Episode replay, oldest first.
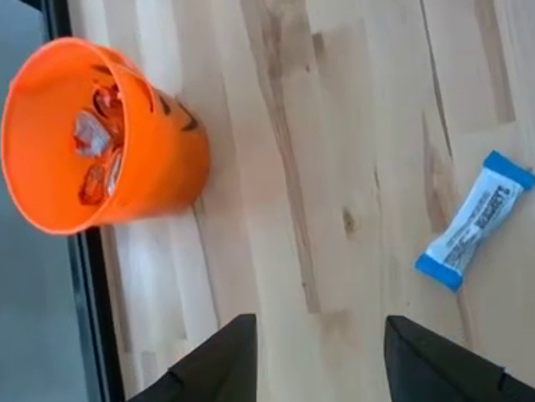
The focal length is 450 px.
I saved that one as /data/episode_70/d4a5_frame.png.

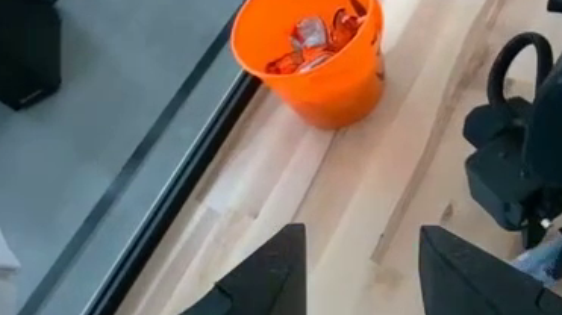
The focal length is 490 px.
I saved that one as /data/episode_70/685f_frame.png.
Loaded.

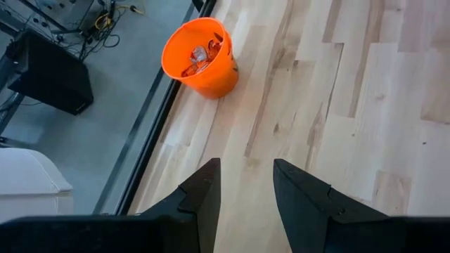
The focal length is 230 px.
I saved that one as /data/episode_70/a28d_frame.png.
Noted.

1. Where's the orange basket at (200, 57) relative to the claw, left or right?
left
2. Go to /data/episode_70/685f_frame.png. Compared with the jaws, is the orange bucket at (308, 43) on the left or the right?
left
